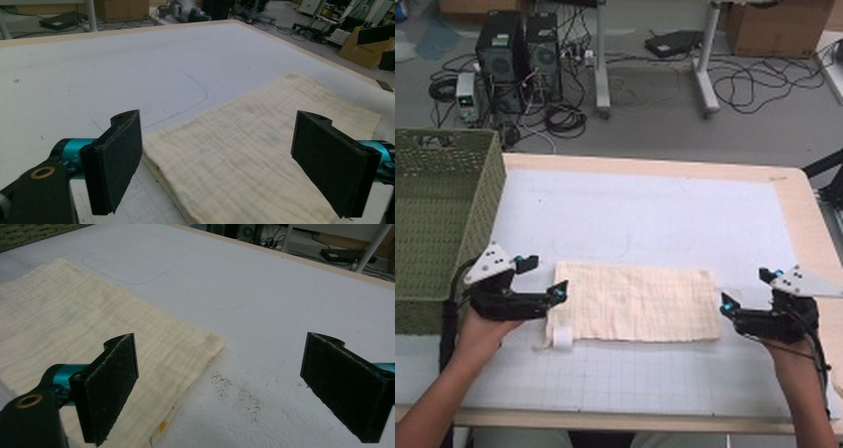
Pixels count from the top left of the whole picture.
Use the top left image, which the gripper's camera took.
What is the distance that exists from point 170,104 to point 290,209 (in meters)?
0.161

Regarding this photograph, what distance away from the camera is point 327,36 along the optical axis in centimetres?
296.2

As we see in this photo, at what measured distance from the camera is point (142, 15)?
232.1 cm

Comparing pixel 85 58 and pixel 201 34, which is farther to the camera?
pixel 201 34

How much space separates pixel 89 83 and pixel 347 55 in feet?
10.349

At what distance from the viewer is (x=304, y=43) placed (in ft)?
9.121

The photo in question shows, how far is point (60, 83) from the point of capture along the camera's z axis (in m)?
0.237

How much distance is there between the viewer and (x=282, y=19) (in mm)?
3647

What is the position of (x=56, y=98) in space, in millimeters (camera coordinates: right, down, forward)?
(-152, -15, 217)

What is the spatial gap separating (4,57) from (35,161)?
0.620 ft

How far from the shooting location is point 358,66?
8.043ft

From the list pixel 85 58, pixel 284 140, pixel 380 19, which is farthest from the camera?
pixel 380 19

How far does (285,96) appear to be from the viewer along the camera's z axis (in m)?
0.302

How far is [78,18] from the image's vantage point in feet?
6.292

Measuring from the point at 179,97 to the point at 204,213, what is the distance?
14.4cm

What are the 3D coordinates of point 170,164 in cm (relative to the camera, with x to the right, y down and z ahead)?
(-2.4, 4.6, 17.7)

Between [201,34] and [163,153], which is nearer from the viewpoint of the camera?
[163,153]
